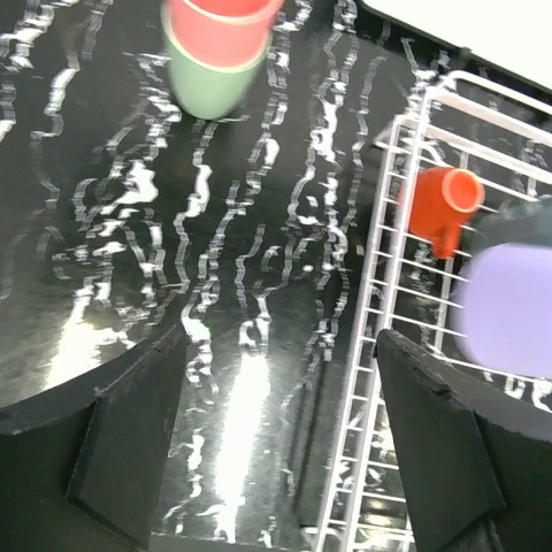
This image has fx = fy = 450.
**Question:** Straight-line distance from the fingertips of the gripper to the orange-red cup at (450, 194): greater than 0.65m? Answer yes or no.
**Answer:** No

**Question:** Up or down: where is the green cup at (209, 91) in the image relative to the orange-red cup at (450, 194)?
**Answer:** up

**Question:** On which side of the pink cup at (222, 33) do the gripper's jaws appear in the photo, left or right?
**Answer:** right

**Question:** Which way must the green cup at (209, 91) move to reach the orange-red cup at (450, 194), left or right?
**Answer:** right

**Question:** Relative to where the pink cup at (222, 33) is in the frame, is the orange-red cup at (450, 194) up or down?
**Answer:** down

